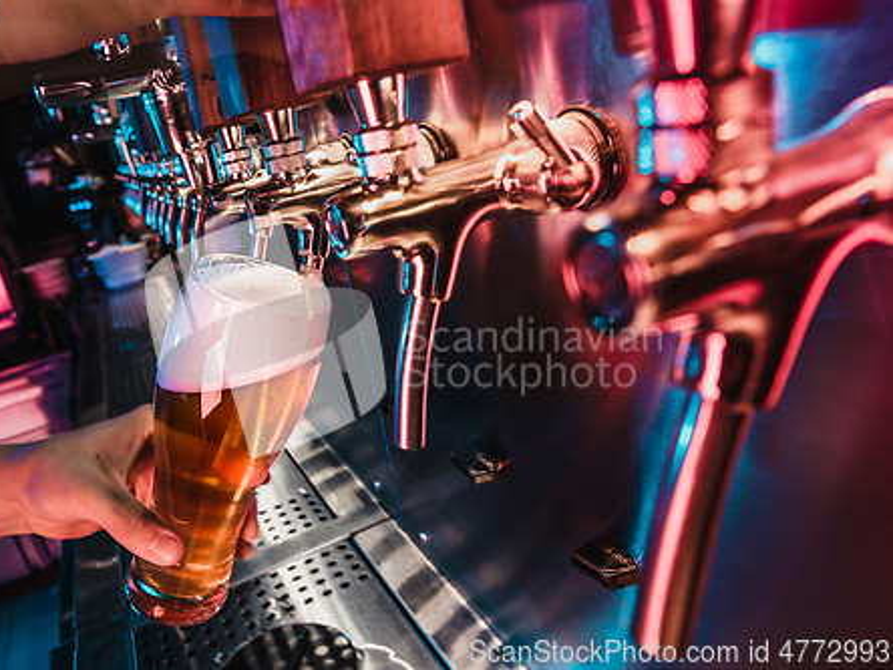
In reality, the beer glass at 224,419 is 76 mm wide.
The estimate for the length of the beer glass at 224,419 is 207 mm.
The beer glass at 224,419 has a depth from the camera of 421 mm.
